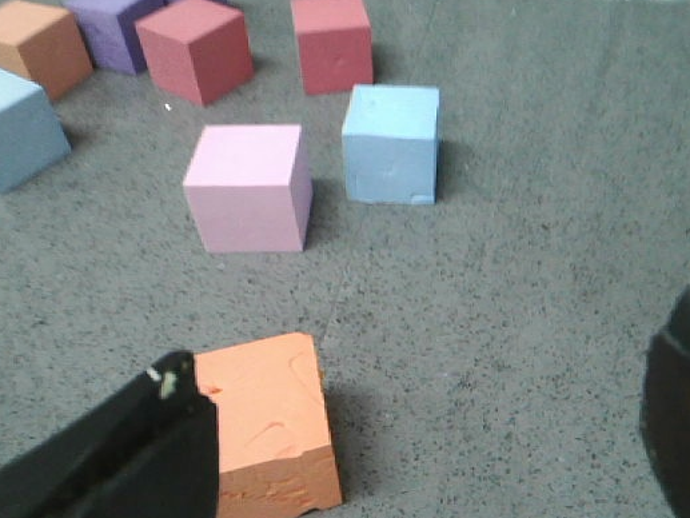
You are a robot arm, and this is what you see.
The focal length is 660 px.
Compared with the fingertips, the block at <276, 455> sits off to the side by 58 mm left.
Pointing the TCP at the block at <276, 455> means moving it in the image down.
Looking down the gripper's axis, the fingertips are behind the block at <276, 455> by 117 mm.
